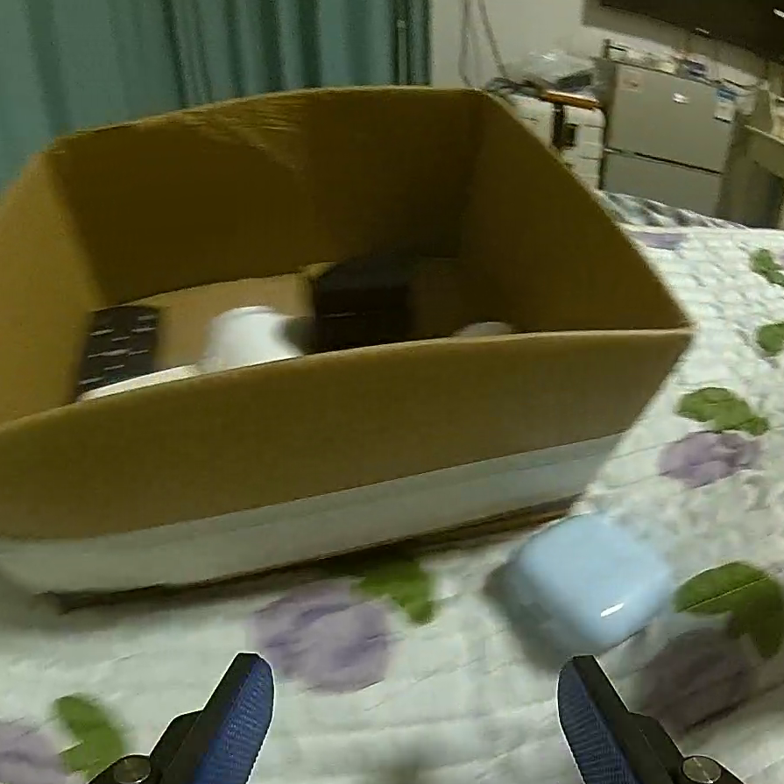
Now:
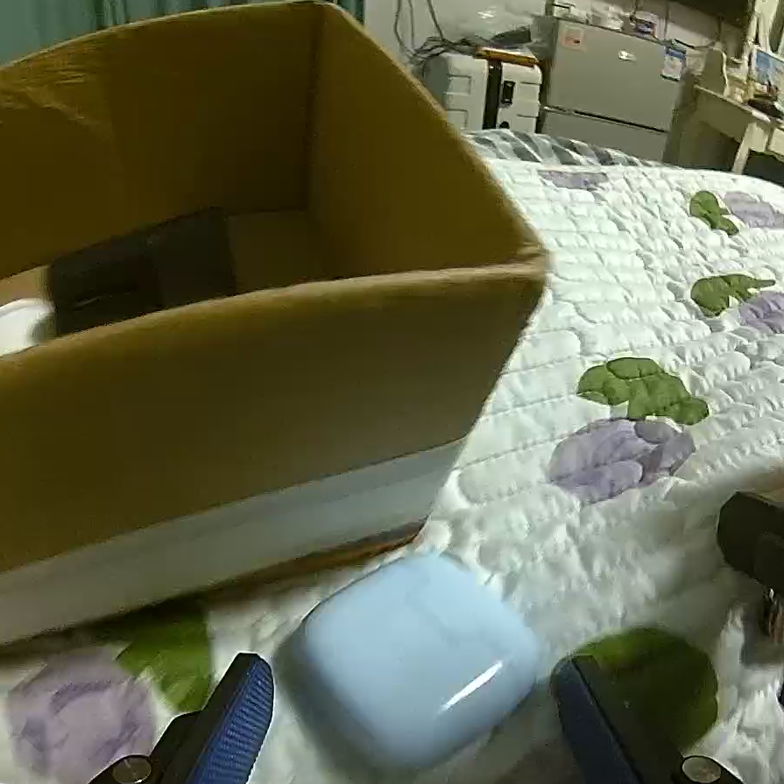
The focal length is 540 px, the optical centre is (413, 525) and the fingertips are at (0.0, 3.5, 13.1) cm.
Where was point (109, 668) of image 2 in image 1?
[345, 595]
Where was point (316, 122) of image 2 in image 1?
[472, 185]
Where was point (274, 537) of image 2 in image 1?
[466, 499]
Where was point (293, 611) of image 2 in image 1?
[487, 557]
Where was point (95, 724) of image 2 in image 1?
[335, 637]
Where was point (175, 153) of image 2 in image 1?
[358, 199]
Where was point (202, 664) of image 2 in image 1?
[425, 593]
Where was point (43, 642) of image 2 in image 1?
[272, 576]
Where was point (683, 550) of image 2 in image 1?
[760, 515]
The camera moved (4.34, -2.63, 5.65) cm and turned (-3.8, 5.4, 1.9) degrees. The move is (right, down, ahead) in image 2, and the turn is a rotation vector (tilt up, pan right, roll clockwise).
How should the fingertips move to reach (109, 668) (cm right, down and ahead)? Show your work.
In image 1: (345, 595)
Lens distortion: too large to triangulate
Estimated depth ~ 12.7 cm
Right of the camera ~ -8.3 cm
Down from the camera ~ 3.9 cm
From the fingertips = (right, down, depth) - fingertips = (-8.3, 3.9, 12.7) - (0.0, 3.5, 13.1) = (-8.3, 0.4, -0.4) cm
If I closed now, would that point be between the fingertips? no
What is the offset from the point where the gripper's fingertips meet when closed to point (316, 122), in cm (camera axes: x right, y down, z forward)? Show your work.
In image 1: (472, 185)
Lens distortion: too large to triangulate
Estimated depth ~ 17.4 cm
Right of the camera ~ -4.0 cm
Down from the camera ~ -16.6 cm
From the fingertips = (right, down, depth) - fingertips = (-4.0, -16.6, 17.4) - (0.0, 3.5, 13.1) = (-4.0, -20.1, 4.3) cm
If I closed now, would that point be between the fingertips? no
